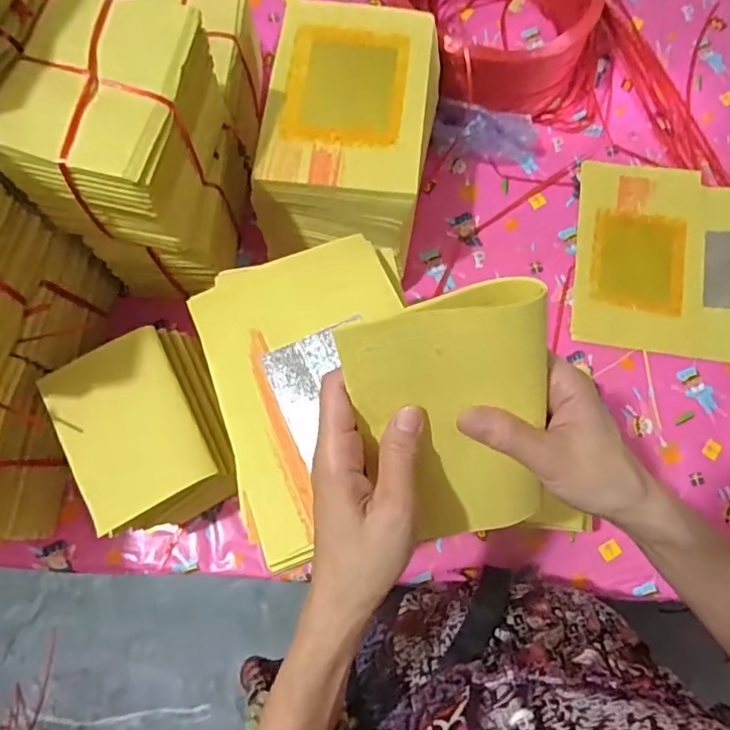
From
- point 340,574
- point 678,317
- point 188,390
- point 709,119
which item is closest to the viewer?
point 340,574

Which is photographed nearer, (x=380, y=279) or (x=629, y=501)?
(x=629, y=501)

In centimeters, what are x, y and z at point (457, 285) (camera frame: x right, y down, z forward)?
(11.8, -10.1, 69.8)

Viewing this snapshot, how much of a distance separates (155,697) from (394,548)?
127.4 cm

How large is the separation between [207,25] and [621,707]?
694 millimetres

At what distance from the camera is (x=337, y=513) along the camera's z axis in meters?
0.285

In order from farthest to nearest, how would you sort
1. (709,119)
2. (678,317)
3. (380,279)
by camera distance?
(709,119), (678,317), (380,279)

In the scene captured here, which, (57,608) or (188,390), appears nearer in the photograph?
(188,390)

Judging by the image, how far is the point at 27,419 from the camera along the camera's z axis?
56.0 centimetres

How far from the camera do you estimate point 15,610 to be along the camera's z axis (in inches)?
51.49

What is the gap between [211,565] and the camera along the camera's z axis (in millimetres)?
619

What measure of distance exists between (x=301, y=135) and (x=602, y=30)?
1.697 feet

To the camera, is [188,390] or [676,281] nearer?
[188,390]

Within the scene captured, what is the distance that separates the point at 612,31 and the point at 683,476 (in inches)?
24.64

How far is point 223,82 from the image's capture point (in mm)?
581

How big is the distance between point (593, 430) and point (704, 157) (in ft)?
2.055

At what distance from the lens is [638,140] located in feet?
2.429

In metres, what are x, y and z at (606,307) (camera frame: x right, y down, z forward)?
(0.297, -0.071, 0.664)

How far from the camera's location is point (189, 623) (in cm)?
131.6

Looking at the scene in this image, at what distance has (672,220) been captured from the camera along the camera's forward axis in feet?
2.236

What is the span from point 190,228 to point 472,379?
0.347 meters

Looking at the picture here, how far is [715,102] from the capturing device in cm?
74.8

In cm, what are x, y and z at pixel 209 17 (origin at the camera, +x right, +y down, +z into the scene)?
(-16.3, -37.0, 60.7)
